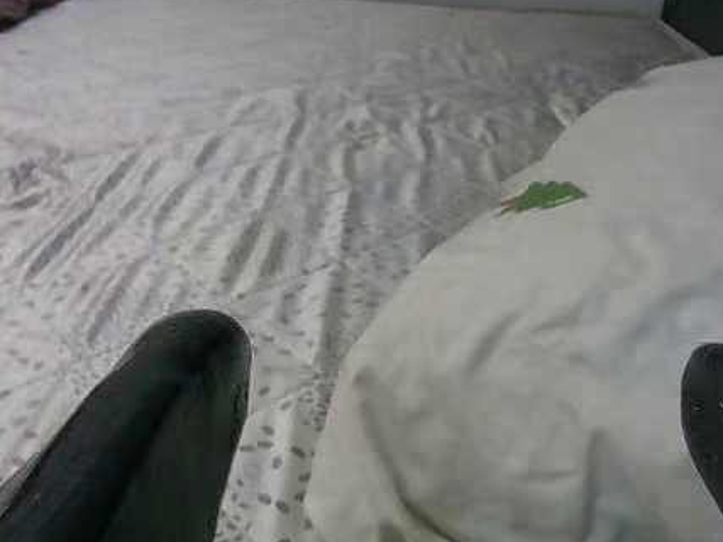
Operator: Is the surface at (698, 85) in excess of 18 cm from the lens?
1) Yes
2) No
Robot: 1)
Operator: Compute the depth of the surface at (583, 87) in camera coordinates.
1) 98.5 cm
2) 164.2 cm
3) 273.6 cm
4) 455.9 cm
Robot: 1)
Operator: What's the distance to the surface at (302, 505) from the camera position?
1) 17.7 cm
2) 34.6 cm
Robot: 2)
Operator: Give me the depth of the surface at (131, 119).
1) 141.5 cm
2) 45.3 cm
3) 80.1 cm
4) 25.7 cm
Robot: 3)
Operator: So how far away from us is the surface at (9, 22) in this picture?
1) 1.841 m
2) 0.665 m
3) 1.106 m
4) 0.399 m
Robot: 3)
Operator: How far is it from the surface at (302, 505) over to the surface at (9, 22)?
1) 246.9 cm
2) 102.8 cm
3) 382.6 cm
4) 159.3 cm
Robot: 2)
